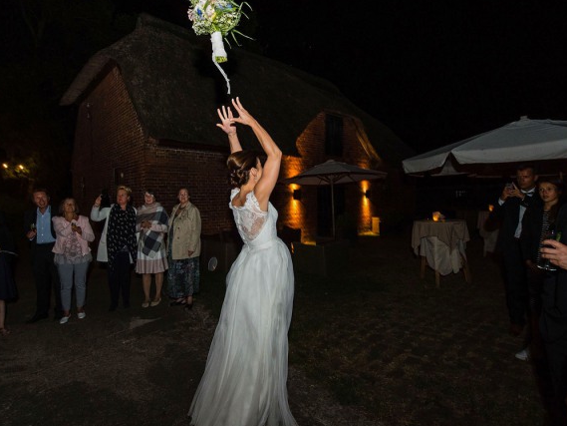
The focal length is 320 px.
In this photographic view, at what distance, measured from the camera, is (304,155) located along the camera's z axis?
13150mm

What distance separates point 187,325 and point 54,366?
178 cm

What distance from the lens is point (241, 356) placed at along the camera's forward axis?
2.51m

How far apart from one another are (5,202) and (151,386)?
65.9 feet

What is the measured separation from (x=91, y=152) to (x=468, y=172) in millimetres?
13004

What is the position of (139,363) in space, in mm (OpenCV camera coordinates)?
(-1791, 1844, 3888)

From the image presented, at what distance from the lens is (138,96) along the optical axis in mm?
8830

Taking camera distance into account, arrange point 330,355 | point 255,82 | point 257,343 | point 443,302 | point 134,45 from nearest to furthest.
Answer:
point 257,343 → point 330,355 → point 443,302 → point 134,45 → point 255,82

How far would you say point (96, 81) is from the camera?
11.6 m

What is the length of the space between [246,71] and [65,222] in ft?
34.2

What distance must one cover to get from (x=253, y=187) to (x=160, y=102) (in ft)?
26.2

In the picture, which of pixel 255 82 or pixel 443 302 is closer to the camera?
pixel 443 302

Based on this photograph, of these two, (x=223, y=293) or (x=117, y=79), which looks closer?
(x=223, y=293)

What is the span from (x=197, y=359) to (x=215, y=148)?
7085mm

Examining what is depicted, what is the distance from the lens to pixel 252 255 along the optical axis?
103 inches

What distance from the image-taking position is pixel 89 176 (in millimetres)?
12814

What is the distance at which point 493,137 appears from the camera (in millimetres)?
5222

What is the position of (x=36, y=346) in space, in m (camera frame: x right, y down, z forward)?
(-3.41, 1.83, 4.24)

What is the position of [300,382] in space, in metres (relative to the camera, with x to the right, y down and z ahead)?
(0.16, 1.82, 3.56)

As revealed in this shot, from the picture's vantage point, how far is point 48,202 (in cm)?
491

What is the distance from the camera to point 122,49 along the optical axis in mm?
9524

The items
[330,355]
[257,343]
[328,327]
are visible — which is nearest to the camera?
[257,343]

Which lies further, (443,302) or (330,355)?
(443,302)
